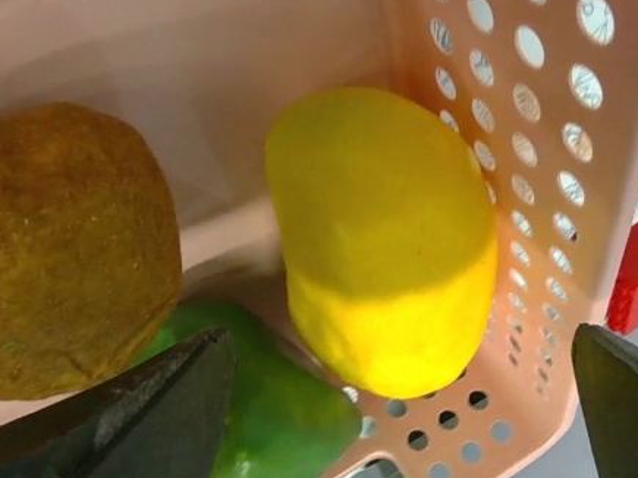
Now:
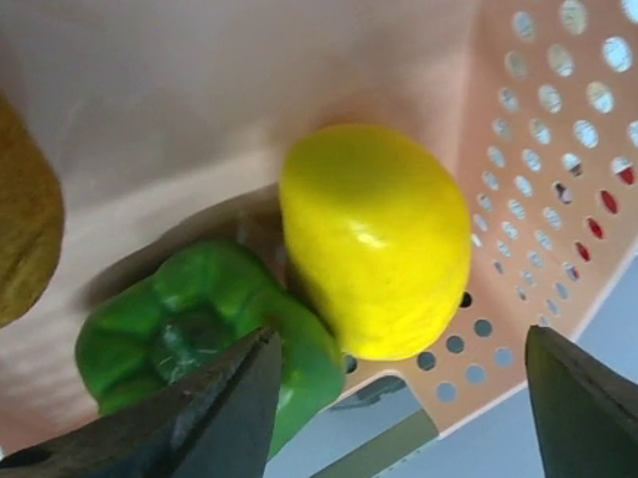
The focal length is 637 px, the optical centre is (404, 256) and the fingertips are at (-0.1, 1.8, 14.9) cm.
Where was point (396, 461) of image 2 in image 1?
out of view
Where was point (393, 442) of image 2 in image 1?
out of view
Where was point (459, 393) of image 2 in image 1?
[455, 474]
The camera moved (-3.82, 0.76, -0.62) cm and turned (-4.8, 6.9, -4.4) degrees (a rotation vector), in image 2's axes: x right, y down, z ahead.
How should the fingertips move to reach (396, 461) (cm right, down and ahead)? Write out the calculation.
Match in image 1: out of view, so can't triangulate
Estimated depth ~ 24.8 cm
Right of the camera = (x - centre x) * depth / focal length = (396 - 404) * 24.8 / 637 = -0.3 cm
Down from the camera = (y - centre y) * depth / focal length = (461 - 256) * 24.8 / 637 = 8.0 cm
Offset = (right, down, depth) - fingertips = (-0.3, 8.0, 24.8) - (-0.1, 1.8, 14.9) = (-0.2, 6.2, 9.9) cm
Would closing now pinch that exact spot? no
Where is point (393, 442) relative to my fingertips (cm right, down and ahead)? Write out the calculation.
Match in image 1: out of view, so can't triangulate
Estimated depth ~ 25.0 cm
Right of the camera = (x - centre x) * depth / focal length = (393 - 404) * 25.0 / 637 = -0.4 cm
Down from the camera = (y - centre y) * depth / focal length = (442 - 256) * 25.0 / 637 = 7.3 cm
Offset = (right, down, depth) - fingertips = (-0.4, 7.3, 25.0) - (-0.1, 1.8, 14.9) = (-0.3, 5.5, 10.1) cm
Would closing now pinch that exact spot? no
